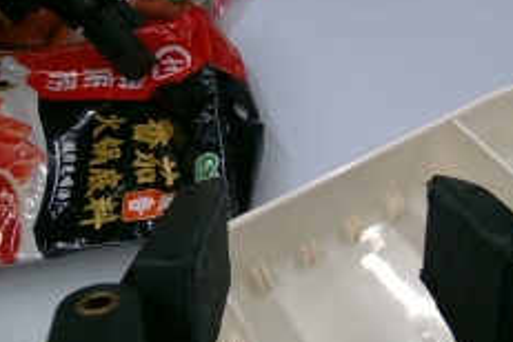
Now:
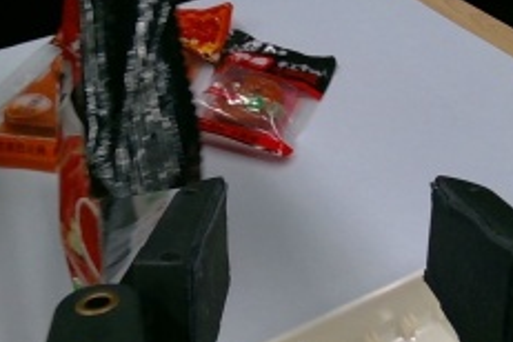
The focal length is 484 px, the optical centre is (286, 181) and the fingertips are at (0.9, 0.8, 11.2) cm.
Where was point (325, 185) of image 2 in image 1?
[262, 80]
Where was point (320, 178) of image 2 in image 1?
[258, 72]
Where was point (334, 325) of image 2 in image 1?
[259, 230]
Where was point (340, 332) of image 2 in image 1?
[269, 239]
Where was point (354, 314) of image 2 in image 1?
[279, 214]
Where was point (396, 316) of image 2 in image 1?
[336, 217]
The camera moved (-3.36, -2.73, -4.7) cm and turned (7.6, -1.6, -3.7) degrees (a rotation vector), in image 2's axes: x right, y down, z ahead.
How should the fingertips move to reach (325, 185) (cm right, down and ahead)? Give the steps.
Match in image 1: (262, 80)
Lens distortion: small
Corrected for the turn = (262, 80) rotated by (-7.6, 1.6, 3.7) degrees = (280, 145)
Parallax in x = 280 - 325 = -45 px
Pixels from centre = 280 - 286 = -6 px
Depth = (focal length × move right - pixels from centre × move ahead) / parallax = (484 × (-3.36) - (-6) × (-4.7)) / (-45) = (-1626.24 - 28.2) / (-45) = -1654.44 / (-45) = 36.8 cm
Right of the camera = (x - centre x) × depth / focal length = (325 - 286) × 36.8 / 484 = 3.0 cm
Down from the camera = (y - centre y) × depth / focal length = (185 - 181) × 36.8 / 484 = 0.3 cm
Offset = (right, down, depth) - fingertips = (3.0, 0.3, 36.8) - (0.9, 0.8, 11.2) = (2.1, -0.5, 25.6) cm
Is that point where the fingertips would close? no
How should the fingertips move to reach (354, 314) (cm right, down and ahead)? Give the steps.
Match in image 1: (279, 214)
Lens distortion: small
Corrected for the turn = (279, 214) rotated by (-7.6, 1.6, 3.7) degrees = (288, 279)
Parallax in x = 288 - 354 = -66 px
Pixels from centre = 288 - 286 = 2 px
Depth = (focal length × move right - pixels from centre × move ahead) / parallax = (484 × (-3.36) - 2 × (-4.7)) / (-66) = (-1626.24 - (-9.4)) / (-66) = -1616.84 / (-66) = 24.5 cm
Right of the camera = (x - centre x) × depth / focal length = (354 - 286) × 24.5 / 484 = 3.4 cm
Down from the camera = (y - centre y) × depth / focal length = (314 - 181) × 24.5 / 484 = 6.7 cm
Offset = (right, down, depth) - fingertips = (3.4, 6.7, 24.5) - (0.9, 0.8, 11.2) = (2.5, 5.9, 13.3) cm
Is that point where the fingertips would close? no
